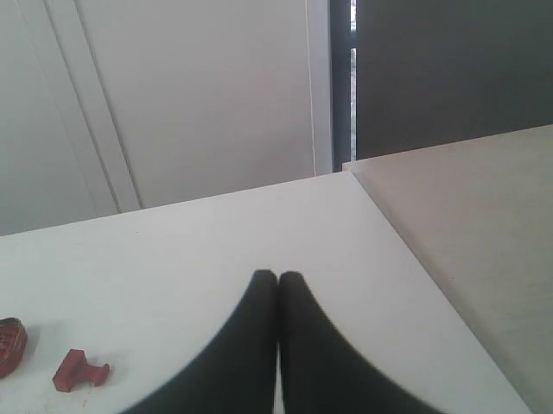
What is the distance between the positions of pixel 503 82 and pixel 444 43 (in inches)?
7.34

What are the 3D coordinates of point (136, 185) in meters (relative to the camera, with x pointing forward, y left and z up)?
(1.083, 0.354, 0.007)

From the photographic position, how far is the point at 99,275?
25.60 inches

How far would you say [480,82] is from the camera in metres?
1.01

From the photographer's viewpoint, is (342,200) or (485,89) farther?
(485,89)

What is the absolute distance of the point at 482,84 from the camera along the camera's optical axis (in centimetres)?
101.1

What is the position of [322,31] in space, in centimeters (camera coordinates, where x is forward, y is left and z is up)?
(97.2, -10.6, 35.8)

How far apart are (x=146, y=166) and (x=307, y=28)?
19.91 inches

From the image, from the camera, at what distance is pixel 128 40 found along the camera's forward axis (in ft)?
2.99

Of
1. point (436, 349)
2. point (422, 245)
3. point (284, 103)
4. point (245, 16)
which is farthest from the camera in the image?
point (284, 103)

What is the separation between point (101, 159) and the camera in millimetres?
1031

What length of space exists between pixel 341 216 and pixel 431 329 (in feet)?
0.80

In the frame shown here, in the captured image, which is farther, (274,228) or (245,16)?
(245,16)

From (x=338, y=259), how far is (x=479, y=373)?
22.8 centimetres

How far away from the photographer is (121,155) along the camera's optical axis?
1.03m

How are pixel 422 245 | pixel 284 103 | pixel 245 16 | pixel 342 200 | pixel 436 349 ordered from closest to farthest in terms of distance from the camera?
pixel 436 349
pixel 422 245
pixel 342 200
pixel 245 16
pixel 284 103

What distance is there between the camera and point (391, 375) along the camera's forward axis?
0.46 meters

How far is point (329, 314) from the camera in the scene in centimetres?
53.7

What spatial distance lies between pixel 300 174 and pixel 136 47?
1.659ft

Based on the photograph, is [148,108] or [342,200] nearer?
[342,200]

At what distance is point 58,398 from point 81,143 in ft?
2.15

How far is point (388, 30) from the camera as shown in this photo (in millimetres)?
932

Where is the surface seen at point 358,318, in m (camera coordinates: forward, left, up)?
(0.527, -0.101, -0.161)
